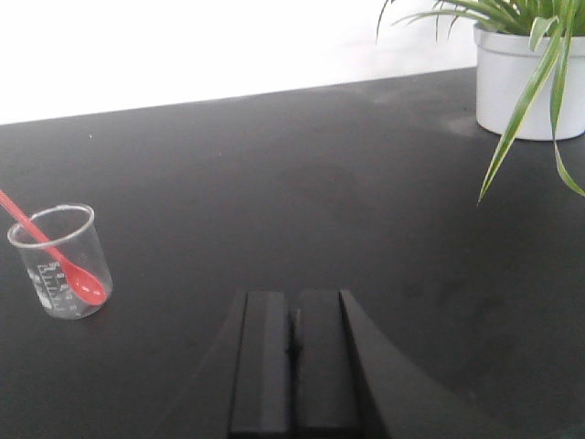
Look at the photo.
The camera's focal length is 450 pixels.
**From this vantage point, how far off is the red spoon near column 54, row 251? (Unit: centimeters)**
The depth is 32.2 centimeters.

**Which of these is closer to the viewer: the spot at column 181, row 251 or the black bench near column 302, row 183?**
The spot at column 181, row 251 is closer to the camera.

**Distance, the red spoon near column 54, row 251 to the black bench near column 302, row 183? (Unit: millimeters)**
Straight line: 278 millimeters.

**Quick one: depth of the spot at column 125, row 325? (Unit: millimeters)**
About 337 millimeters from the camera.

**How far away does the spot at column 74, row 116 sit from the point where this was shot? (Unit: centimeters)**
Its depth is about 80.3 centimeters.

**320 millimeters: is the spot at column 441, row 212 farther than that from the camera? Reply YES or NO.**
YES.

